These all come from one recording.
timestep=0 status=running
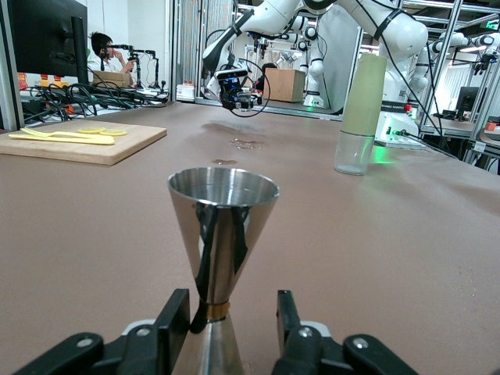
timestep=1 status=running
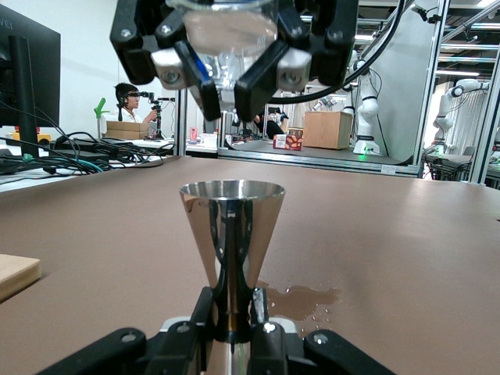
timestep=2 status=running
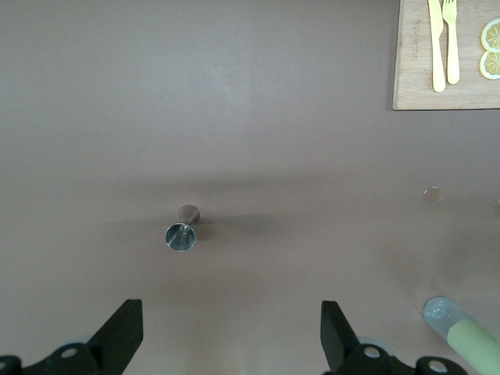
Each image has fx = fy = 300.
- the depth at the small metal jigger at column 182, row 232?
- Estimated at 19.9 inches.
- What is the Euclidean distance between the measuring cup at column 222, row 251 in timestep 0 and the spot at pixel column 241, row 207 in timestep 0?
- That's roughly 0.8 inches.
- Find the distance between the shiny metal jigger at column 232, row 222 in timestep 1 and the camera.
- Depth: 4.2 inches.
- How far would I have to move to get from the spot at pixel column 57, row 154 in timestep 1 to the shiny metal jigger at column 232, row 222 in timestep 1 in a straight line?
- Roughly 37.3 inches in a straight line.
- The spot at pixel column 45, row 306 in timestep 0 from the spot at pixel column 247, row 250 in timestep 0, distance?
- That's roughly 6.7 inches.
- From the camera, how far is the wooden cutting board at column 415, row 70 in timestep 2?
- It's roughly 21.4 inches from the lens.
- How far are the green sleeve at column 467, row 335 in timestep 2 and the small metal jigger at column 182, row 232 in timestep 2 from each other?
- 22.6 inches
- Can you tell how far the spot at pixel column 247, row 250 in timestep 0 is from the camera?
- About 4.9 inches.
